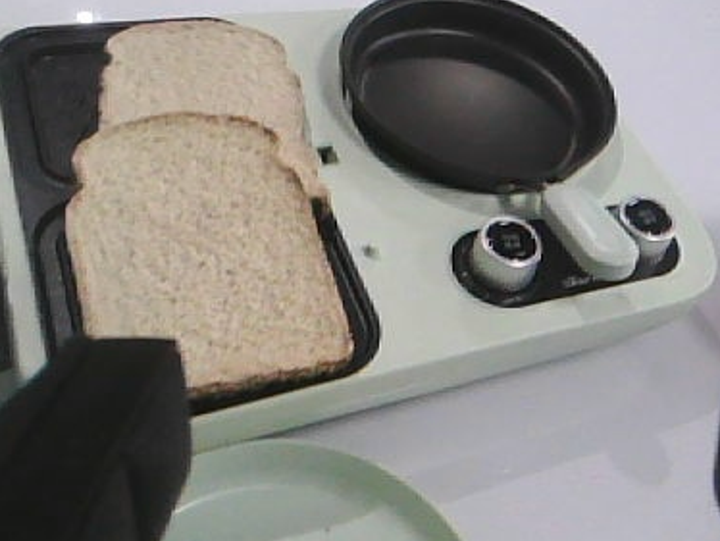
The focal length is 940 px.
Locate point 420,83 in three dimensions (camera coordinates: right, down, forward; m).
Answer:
(0.035, -0.111, 0.553)

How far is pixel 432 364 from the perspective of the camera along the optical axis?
43.0cm

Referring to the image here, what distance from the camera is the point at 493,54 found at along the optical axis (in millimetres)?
584

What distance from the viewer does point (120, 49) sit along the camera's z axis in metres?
0.50

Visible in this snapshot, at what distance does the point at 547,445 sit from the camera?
47.8 centimetres

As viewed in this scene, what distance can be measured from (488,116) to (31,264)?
0.26m

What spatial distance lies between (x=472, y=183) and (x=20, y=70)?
239 millimetres

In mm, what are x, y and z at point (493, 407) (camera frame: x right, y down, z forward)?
(69, 70, 488)

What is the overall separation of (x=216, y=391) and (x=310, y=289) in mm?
59

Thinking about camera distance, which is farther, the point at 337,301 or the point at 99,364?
the point at 337,301

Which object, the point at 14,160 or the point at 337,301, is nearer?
the point at 337,301

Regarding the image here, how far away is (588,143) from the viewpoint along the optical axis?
1.724 feet

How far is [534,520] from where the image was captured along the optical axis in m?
0.45

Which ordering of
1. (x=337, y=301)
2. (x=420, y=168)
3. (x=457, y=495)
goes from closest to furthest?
(x=337, y=301), (x=457, y=495), (x=420, y=168)

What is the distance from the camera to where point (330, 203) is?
0.46 m

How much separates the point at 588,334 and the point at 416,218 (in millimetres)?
104

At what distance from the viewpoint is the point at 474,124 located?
1.767 ft

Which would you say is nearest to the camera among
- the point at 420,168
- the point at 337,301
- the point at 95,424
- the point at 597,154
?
the point at 95,424

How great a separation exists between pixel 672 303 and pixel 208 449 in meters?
0.24

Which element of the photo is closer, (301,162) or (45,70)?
(301,162)

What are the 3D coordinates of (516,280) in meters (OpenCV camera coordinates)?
(0.075, 0.005, 0.450)

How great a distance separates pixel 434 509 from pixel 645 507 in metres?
0.12

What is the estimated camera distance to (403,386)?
43.8cm
